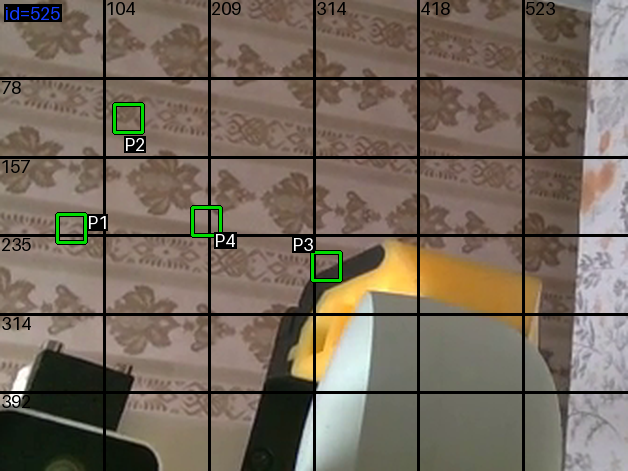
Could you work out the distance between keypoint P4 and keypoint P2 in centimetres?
13.3
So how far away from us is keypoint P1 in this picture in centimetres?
75.9
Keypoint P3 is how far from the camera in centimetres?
78.1
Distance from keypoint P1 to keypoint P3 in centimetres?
25.6
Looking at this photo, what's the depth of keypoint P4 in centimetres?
77.6
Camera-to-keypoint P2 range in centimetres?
78.6
